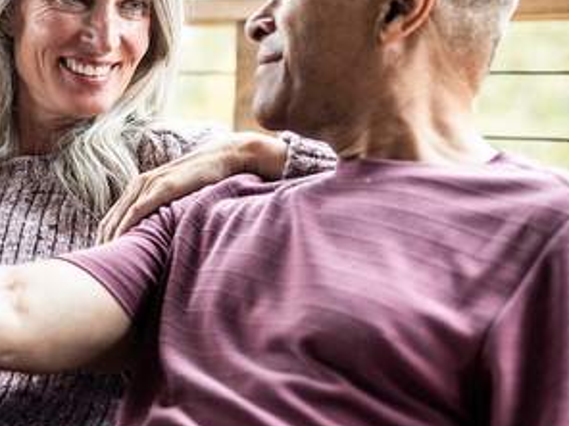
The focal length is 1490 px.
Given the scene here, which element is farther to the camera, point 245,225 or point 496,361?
point 245,225

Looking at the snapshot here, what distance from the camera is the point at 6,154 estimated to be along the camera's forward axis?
75.4 inches

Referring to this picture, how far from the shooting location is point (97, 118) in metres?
1.88

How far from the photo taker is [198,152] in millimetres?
1685

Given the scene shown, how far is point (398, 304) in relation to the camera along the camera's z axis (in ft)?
4.34

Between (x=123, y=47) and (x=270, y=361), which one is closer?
(x=270, y=361)

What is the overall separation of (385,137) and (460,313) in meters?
0.25

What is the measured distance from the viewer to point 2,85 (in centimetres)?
194

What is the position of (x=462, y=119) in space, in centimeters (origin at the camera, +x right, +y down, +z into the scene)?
(18, -9, 150)

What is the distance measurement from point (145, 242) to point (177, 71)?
1.47ft

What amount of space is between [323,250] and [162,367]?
8.0 inches

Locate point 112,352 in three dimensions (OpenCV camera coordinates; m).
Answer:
(-0.18, 0.14, 1.52)

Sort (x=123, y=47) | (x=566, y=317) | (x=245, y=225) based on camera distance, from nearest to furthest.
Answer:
(x=566, y=317) < (x=245, y=225) < (x=123, y=47)

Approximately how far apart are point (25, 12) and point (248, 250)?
622 millimetres

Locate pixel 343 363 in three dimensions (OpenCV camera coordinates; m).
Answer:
(0.05, 0.13, 1.32)

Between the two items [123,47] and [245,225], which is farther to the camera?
[123,47]

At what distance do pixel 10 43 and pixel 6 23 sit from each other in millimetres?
26

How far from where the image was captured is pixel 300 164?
165 centimetres

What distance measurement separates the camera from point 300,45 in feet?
4.92

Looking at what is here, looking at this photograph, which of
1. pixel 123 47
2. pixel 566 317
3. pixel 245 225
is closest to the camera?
pixel 566 317

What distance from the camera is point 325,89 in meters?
1.49

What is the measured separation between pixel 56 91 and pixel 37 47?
6 cm

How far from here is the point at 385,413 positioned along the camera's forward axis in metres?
1.30
